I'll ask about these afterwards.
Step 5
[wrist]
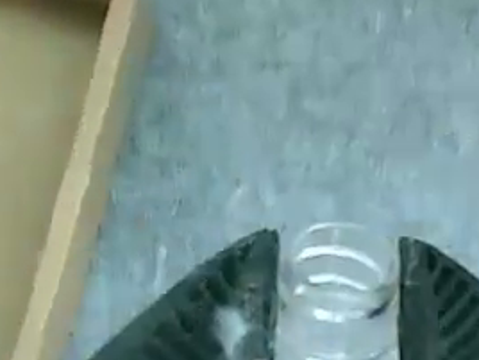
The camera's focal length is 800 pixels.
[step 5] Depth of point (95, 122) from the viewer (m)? Around 0.202 m.
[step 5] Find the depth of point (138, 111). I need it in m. Around 0.247 m.
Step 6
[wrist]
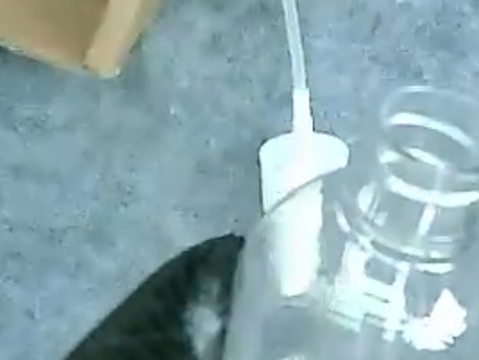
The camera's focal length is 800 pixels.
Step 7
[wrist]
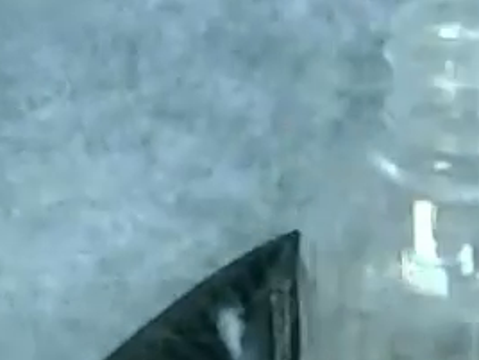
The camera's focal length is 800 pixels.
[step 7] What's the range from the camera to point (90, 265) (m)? Around 0.136 m.
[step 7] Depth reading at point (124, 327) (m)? Around 0.141 m.
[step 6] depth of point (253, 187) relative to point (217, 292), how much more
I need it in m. Around 0.114 m.
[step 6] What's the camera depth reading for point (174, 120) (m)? Around 0.222 m.
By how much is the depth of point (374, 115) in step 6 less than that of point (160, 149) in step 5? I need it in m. 0.033 m.
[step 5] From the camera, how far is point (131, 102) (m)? Around 0.240 m.
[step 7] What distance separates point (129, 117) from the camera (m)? Around 0.122 m.
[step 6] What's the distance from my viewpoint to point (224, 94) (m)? Around 0.217 m.
